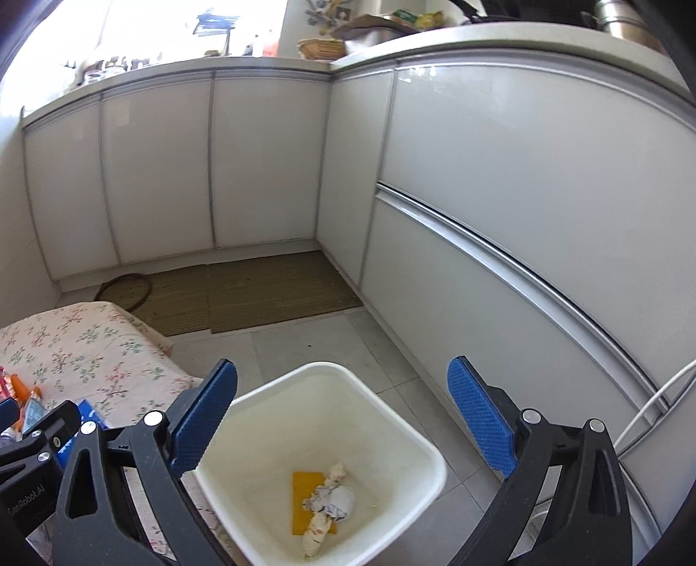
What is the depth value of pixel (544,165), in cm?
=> 24.7
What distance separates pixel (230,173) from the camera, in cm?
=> 78.0
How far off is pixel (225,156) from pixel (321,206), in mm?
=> 395
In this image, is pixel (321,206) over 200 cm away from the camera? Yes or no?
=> no
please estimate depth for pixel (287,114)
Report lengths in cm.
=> 73.9
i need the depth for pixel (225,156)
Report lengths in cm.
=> 73.9
